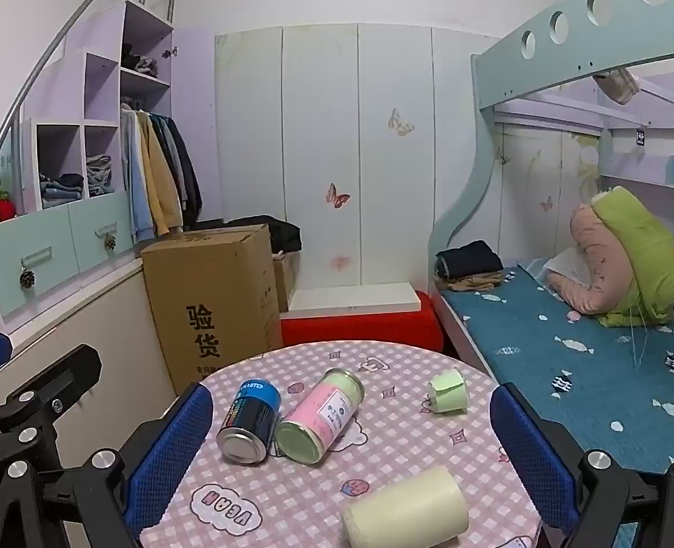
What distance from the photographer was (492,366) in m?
1.068

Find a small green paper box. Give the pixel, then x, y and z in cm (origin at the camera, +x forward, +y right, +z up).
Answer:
(446, 390), at (45.1, 15.1, -16.2)

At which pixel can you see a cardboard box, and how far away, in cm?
(215, 295), 122.2 cm

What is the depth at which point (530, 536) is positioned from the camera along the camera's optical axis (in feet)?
0.806

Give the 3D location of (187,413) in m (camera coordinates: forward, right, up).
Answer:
(0.093, -0.045, -0.041)

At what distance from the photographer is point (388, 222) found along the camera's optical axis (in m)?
1.880

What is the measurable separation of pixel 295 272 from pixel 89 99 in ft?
4.685

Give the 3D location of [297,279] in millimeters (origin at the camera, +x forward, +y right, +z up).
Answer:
(1980, -221, -28)

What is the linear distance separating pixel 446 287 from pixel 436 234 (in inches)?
12.82

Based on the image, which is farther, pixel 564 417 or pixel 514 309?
pixel 514 309

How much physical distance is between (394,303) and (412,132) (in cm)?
90.2

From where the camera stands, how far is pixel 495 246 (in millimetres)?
1884

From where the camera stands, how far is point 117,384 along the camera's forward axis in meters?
0.987

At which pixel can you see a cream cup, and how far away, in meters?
(405, 515), 0.249 meters

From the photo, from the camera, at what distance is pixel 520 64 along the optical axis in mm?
1086

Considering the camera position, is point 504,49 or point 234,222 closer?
point 504,49

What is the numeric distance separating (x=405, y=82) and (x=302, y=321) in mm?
1343

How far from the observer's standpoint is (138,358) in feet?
3.758

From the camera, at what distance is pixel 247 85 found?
165.8cm

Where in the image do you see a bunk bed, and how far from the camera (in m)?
(606, 363), 0.928 m

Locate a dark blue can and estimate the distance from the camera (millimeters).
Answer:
(250,420), 401 millimeters

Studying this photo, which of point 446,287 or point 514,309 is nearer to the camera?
point 514,309
